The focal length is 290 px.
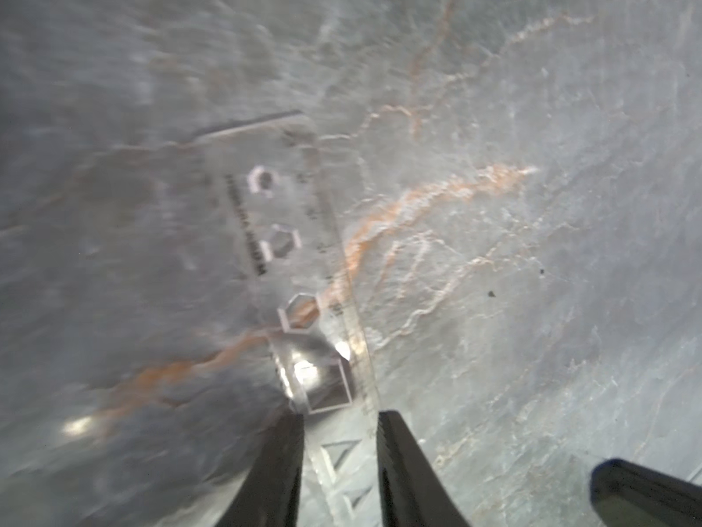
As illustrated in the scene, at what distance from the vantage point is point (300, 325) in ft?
0.302

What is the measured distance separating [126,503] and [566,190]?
200 mm

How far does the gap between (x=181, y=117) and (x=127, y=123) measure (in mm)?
11

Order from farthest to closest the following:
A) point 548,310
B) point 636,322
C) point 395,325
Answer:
point 636,322 → point 548,310 → point 395,325

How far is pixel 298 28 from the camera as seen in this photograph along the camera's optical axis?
0.077 meters

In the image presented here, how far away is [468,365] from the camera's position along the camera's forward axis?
0.134 m

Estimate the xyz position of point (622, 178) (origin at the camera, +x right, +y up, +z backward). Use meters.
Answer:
(0.148, 0.043, -0.170)

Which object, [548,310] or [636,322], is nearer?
[548,310]

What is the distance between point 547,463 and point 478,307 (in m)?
0.125

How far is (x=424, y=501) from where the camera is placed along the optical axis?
0.062 meters

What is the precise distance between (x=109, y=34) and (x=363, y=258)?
81 millimetres

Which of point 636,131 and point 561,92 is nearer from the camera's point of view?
point 561,92

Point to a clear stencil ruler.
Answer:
(297, 255)

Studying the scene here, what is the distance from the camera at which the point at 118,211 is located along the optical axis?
6.5 centimetres

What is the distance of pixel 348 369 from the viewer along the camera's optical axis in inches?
4.08

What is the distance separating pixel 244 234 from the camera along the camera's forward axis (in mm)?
79

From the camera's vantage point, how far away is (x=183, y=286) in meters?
0.074

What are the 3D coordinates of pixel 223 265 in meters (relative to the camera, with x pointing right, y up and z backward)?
(-0.035, -0.001, -0.078)
